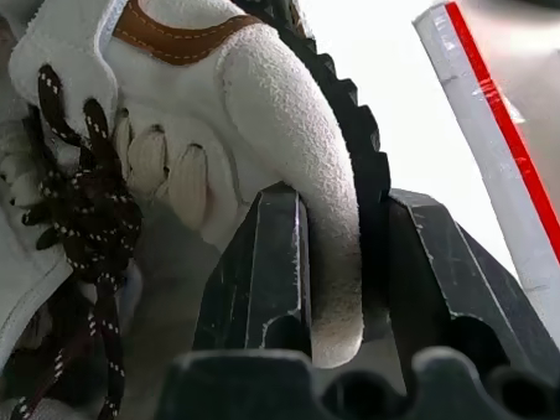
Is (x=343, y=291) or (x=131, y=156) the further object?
(x=131, y=156)

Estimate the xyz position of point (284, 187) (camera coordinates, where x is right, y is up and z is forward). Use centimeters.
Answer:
(0.1, 0.4, 9.2)

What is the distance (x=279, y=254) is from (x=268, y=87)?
0.117 feet

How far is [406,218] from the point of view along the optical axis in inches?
3.25

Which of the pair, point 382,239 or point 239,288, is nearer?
point 239,288

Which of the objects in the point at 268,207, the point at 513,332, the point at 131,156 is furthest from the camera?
the point at 131,156

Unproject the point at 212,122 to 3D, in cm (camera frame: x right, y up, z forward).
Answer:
(-1.4, 1.9, 10.4)

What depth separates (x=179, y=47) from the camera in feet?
0.356

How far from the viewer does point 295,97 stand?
0.090 metres

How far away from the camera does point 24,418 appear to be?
126 mm

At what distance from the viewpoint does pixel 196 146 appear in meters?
0.110

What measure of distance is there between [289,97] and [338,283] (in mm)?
36

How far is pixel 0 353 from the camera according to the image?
133mm

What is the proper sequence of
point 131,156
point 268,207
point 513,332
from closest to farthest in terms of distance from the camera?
1. point 513,332
2. point 268,207
3. point 131,156

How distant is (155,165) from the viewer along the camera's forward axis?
0.120m

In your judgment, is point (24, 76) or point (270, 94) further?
point (24, 76)

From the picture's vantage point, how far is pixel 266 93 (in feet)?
0.301

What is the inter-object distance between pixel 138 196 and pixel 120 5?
5.0 cm

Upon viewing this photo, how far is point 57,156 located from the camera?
0.144 metres

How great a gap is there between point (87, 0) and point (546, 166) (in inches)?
11.69

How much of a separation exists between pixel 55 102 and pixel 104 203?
0.030m

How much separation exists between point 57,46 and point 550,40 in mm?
428

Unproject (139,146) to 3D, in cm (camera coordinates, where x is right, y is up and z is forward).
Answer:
(-3.5, 1.6, 12.2)
